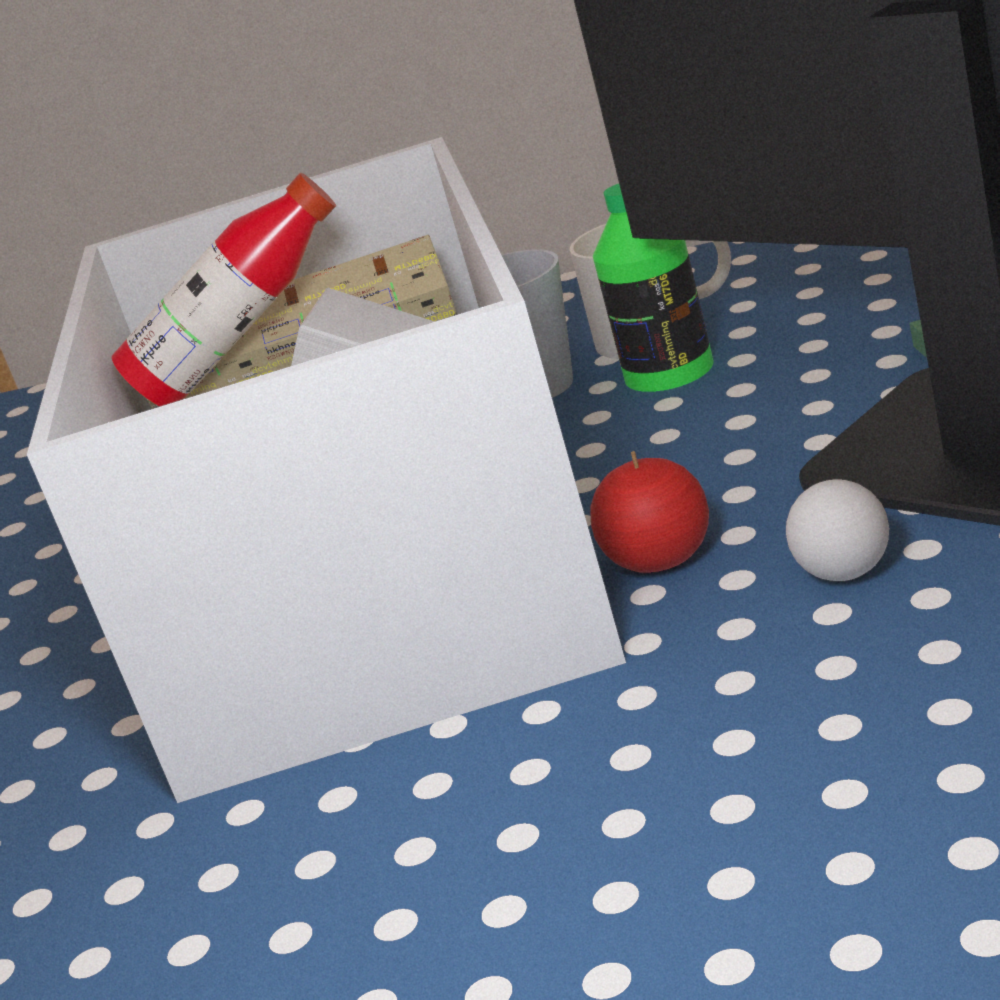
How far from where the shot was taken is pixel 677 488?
1015mm

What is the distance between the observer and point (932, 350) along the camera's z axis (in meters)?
1.027

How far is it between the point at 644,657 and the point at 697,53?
0.378m

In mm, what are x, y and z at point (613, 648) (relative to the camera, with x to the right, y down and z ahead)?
(63, 82, 962)

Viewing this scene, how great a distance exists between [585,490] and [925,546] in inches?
10.23

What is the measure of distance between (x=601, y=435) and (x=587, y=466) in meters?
0.047

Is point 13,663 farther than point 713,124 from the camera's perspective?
Yes

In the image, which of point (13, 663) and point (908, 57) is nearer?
point (908, 57)

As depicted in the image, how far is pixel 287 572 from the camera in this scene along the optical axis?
916mm

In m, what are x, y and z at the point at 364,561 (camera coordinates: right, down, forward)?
(-0.072, 0.032, 0.919)

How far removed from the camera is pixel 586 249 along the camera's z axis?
54.36 inches

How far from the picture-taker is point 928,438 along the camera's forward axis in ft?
3.554

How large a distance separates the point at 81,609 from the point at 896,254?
2.270 ft

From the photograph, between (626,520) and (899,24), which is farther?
(626,520)

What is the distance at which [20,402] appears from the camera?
5.456ft

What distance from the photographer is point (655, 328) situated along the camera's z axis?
1260mm

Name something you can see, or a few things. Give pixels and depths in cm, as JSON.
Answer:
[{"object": "ball", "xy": [837, 530], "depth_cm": 94.8}]

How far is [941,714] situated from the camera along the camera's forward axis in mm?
849
